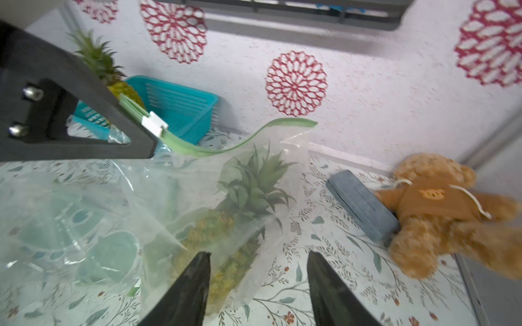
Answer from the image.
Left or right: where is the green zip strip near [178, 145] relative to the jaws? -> left
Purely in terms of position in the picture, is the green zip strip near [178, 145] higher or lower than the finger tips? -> higher
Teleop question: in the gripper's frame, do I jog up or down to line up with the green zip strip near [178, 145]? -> up
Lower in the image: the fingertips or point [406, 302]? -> point [406, 302]
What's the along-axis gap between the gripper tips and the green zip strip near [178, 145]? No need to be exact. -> about 7 centimetres
